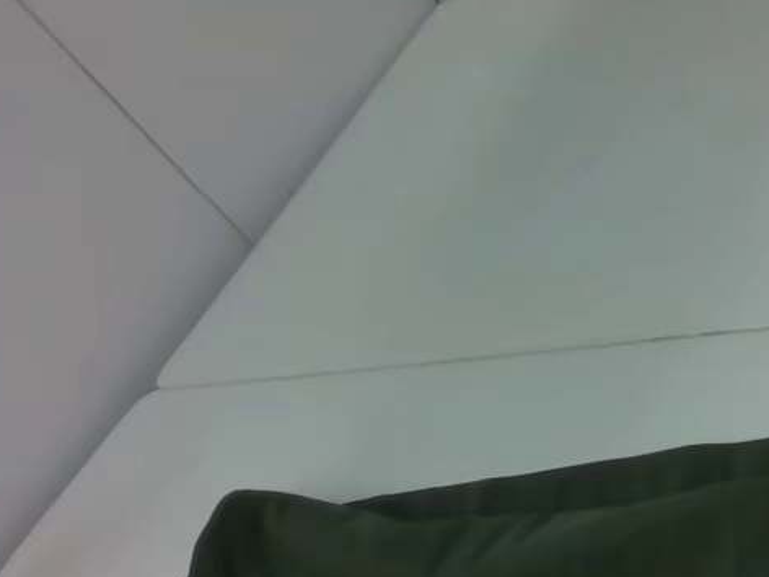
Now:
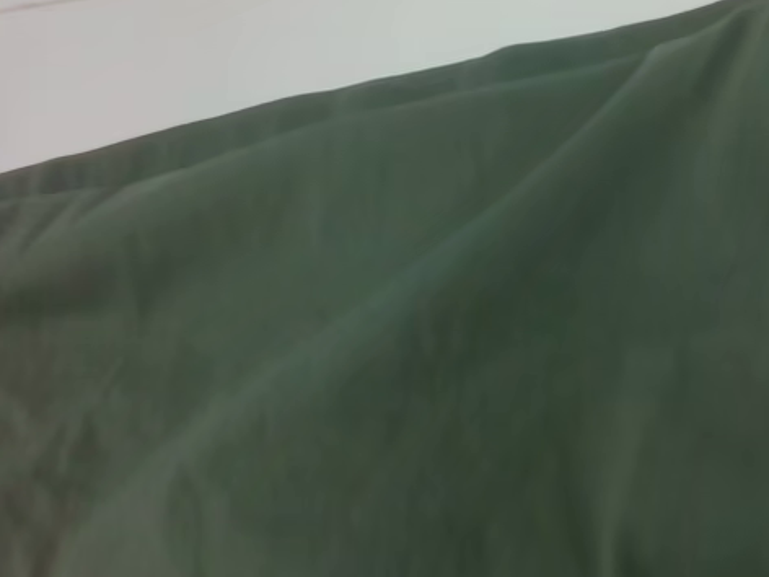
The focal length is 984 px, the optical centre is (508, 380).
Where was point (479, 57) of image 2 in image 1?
out of view
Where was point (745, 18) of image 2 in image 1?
out of view
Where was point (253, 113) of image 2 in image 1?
[662, 457]
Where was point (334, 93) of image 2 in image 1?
[737, 446]
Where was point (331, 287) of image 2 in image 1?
out of view
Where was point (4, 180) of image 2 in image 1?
[448, 495]
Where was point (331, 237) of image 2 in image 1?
[737, 572]
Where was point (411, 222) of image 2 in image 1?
out of view
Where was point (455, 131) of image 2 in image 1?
out of view
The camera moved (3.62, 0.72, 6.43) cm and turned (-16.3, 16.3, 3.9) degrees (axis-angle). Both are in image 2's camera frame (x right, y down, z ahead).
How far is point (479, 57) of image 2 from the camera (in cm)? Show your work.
In image 1: out of view, so can't triangulate
Estimated depth ≈ 33.1 cm
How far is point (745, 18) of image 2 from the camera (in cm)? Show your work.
In image 1: out of view, so can't triangulate
Estimated depth ≈ 28.5 cm
